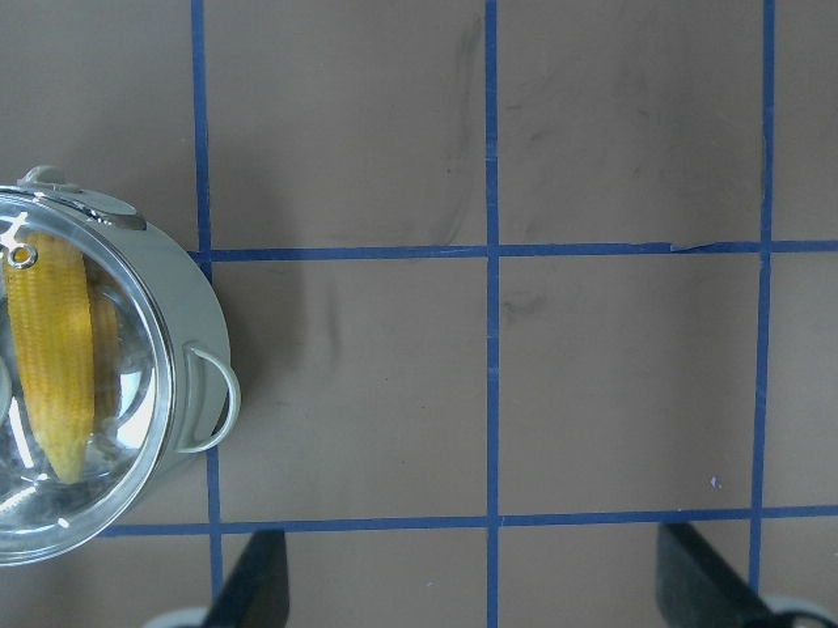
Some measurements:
Only counting the approach direction, the pot @ (118,378) is forward of the fingertip plane by 11.6 inches.
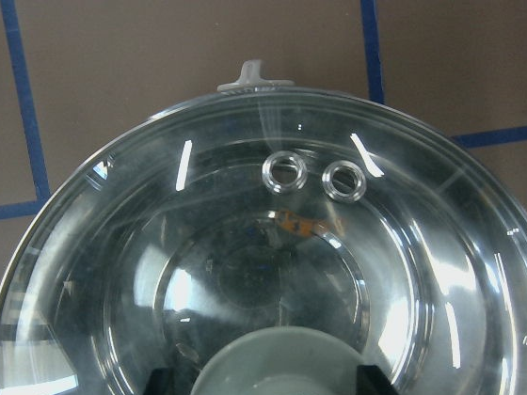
Only counting the approach direction, the pot @ (263,221) is forward of the fingertip plane by 3.6 inches.
